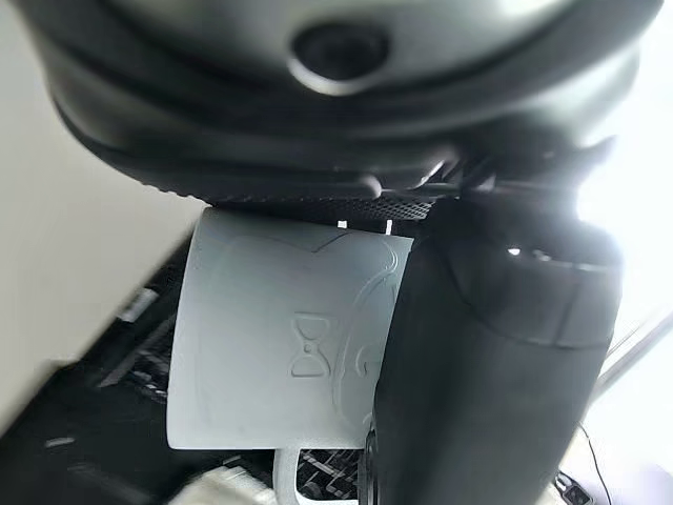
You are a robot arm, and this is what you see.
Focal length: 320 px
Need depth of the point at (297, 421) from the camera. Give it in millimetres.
88

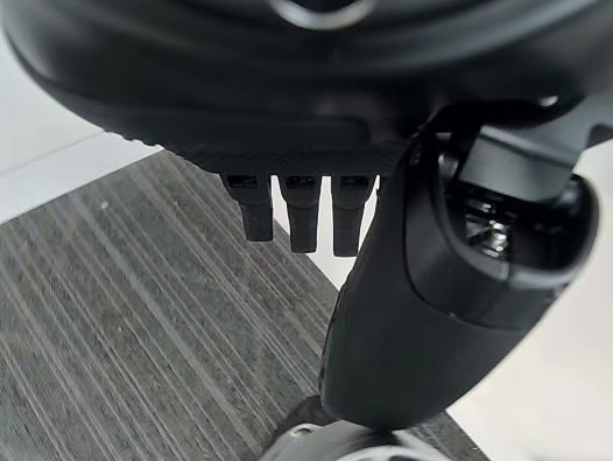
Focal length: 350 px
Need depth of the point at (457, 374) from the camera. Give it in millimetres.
74

